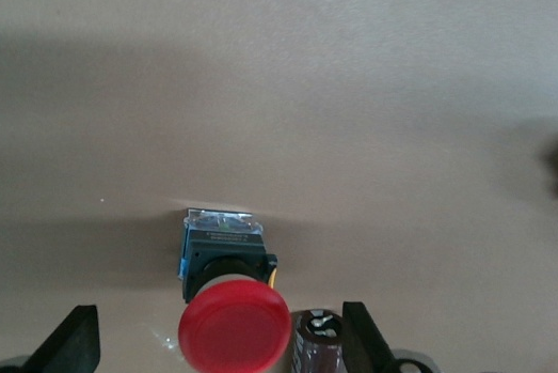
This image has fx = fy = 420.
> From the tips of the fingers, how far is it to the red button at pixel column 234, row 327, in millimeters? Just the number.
29
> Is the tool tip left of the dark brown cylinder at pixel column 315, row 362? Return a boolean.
true
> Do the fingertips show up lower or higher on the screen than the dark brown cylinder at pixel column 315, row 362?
higher
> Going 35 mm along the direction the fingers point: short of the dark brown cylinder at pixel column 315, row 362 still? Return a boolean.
true
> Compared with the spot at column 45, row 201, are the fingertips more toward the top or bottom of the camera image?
bottom
